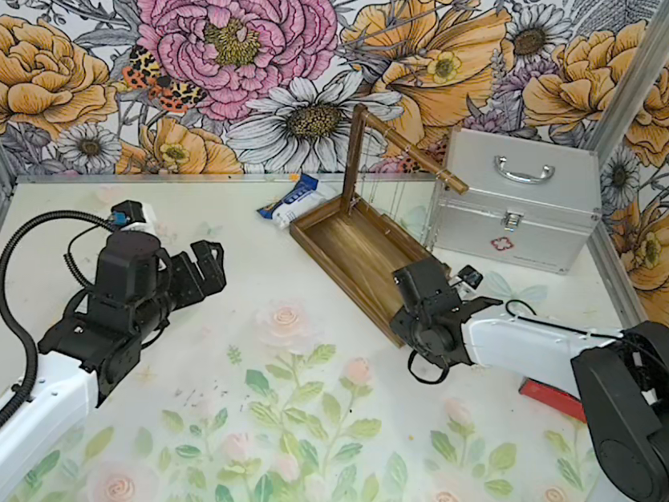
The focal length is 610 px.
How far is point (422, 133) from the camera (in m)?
1.207
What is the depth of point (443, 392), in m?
0.936
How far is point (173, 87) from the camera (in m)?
1.113
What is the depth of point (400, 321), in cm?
89.8
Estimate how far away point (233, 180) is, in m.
1.268
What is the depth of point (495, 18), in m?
1.010
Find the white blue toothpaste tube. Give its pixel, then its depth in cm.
(296, 200), 115.8 cm
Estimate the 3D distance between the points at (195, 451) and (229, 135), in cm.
60.1
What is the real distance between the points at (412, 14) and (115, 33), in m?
0.498
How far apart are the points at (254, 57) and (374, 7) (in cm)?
21.8
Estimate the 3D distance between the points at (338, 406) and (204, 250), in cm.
35.3
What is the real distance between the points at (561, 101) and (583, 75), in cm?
5.7
